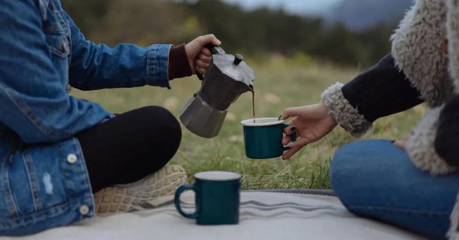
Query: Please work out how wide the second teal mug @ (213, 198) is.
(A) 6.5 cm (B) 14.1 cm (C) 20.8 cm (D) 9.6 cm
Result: D
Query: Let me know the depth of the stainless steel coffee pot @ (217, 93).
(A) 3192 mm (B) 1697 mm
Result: B
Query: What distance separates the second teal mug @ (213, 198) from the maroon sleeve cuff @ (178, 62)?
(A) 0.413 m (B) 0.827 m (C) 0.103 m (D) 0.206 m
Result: A
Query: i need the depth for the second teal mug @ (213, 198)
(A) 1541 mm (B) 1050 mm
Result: A
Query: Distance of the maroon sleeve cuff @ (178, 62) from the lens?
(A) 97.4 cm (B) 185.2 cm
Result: B
